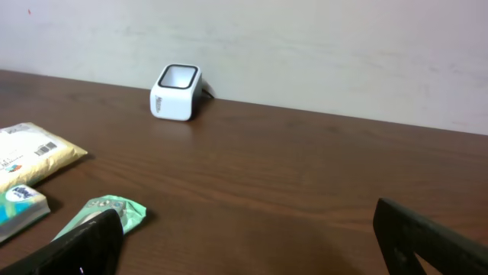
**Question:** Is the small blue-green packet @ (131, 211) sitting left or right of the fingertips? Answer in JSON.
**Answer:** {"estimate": "left"}

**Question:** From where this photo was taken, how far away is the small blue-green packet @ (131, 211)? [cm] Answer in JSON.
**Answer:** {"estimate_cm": 27.7}

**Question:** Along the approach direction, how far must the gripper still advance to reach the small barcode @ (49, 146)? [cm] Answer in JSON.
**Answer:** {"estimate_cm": 23.8}

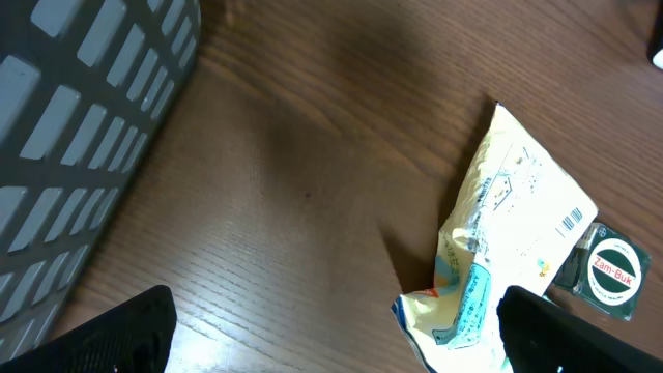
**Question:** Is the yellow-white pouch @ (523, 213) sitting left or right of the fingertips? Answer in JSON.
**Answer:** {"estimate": "right"}

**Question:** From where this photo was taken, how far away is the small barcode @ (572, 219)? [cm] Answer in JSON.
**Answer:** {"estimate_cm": 26.4}

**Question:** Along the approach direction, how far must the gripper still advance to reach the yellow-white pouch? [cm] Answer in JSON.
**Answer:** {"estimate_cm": 14.4}

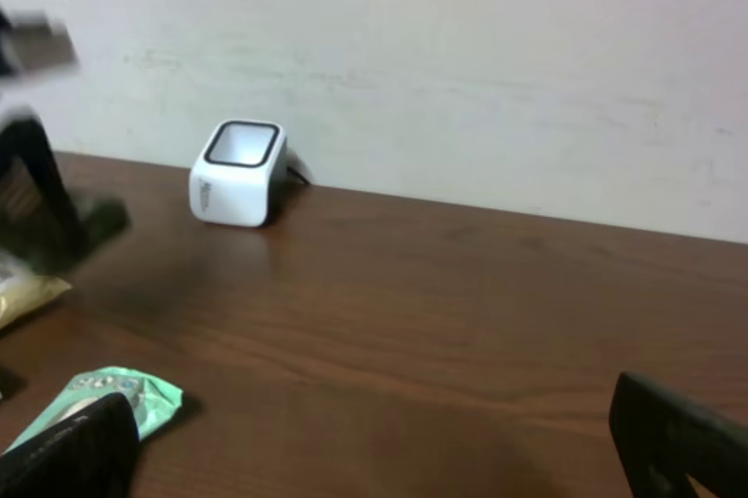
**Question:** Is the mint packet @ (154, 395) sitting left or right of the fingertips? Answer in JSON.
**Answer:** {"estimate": "left"}

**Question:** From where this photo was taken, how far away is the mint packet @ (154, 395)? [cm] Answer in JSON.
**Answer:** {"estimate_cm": 27.7}

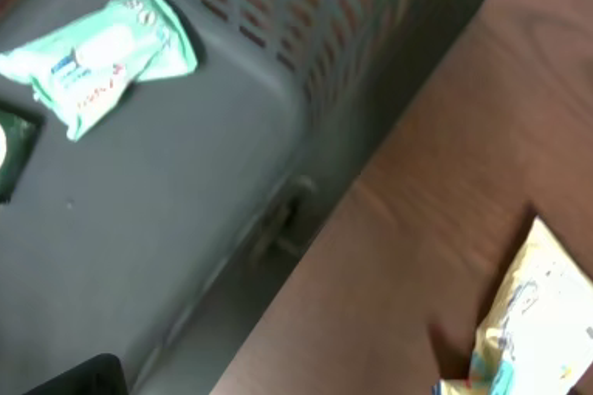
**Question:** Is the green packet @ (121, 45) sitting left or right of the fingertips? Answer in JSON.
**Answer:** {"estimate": "left"}

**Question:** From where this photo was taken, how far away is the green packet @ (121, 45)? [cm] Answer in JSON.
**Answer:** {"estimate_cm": 35.9}

